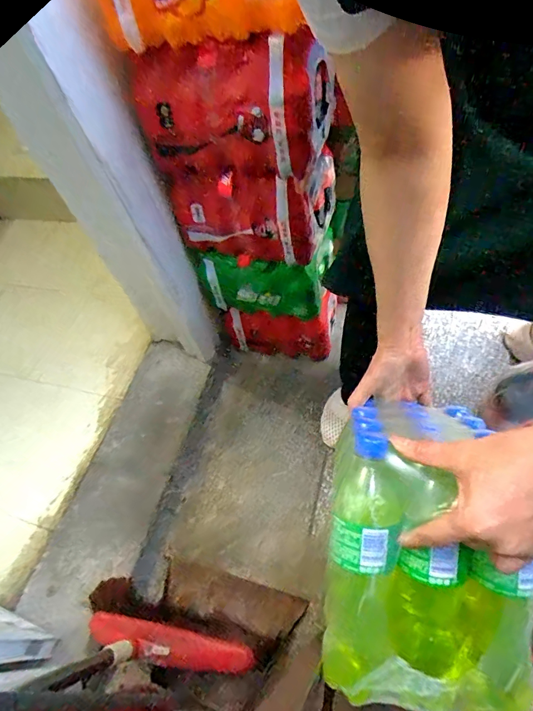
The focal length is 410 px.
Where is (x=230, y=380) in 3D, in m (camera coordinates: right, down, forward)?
(-0.088, 0.061, 0.988)

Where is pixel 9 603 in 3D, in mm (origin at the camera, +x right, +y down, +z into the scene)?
(-472, 456, 751)

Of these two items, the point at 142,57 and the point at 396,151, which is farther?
the point at 142,57

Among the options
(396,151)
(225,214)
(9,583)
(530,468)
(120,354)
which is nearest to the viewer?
(530,468)

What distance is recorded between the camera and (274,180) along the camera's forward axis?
604 mm

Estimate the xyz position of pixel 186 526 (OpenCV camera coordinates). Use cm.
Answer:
(-15.9, 34.1, 81.4)

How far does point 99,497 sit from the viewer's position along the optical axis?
0.825 m

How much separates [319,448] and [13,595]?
25.28 inches

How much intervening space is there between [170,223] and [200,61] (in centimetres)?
28.2

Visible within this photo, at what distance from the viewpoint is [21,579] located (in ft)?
2.546

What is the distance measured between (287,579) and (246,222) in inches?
24.84

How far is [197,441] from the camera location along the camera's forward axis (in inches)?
35.57

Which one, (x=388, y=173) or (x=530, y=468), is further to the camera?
(x=388, y=173)

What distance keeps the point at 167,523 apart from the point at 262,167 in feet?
2.204

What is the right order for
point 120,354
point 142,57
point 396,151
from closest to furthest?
point 396,151
point 142,57
point 120,354

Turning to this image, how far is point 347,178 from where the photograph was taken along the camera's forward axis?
30.92 inches

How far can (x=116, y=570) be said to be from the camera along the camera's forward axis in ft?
2.467

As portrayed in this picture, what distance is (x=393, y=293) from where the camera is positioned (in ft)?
1.625

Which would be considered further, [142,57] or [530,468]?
[142,57]

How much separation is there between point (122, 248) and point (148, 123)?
239mm

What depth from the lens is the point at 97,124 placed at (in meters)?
0.553

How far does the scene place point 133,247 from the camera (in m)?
0.777

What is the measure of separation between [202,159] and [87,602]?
0.776m
